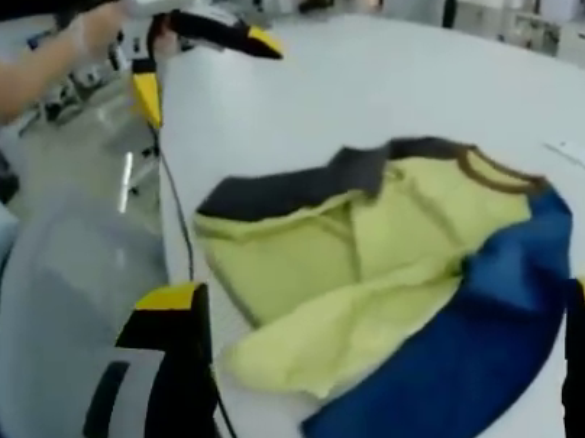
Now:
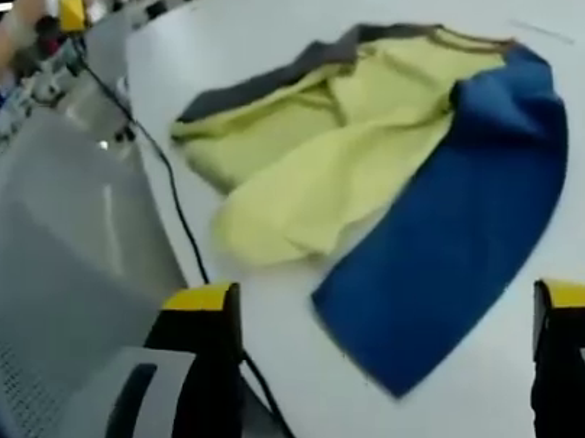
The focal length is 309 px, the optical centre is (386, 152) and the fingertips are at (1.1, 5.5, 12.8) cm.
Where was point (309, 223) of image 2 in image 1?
[308, 373]
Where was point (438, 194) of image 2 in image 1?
[427, 359]
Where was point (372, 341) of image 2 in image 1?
out of view
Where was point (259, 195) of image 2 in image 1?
[268, 342]
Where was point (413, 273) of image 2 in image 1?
[390, 424]
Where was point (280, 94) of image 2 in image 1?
[302, 214]
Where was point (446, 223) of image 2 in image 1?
[428, 387]
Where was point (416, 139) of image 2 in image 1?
[421, 298]
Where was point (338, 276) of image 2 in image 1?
[328, 414]
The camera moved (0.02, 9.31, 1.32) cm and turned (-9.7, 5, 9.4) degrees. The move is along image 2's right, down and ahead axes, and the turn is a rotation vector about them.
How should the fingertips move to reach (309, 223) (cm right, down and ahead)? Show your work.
Match in image 1: (308, 373)
Lens distortion: too large to triangulate
Depth by eye ≈ 18.5 cm
Right of the camera ≈ -4.8 cm
Down from the camera ≈ 4.4 cm
Offset = (right, down, depth) − fingertips = (-4.8, 4.4, 18.5) − (1.1, 5.5, 12.8) = (-5.9, -1.1, 5.7) cm
Between the fingers? no
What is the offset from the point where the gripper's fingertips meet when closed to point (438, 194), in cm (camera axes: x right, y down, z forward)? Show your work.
Match in image 1: (427, 359)
Lens distortion: too large to triangulate
Depth by eye ≈ 22.1 cm
Right of the camera = (x − centre x) × depth / focal length = (438 − 386) × 22.1 / 309 = 3.7 cm
Down from the camera = (y − centre y) × depth / focal length = (194 − 152) × 22.1 / 309 = 3.0 cm
Offset = (right, down, depth) − fingertips = (3.7, 3.0, 22.1) − (1.1, 5.5, 12.8) = (2.6, -2.5, 9.3) cm
Between the fingers? no
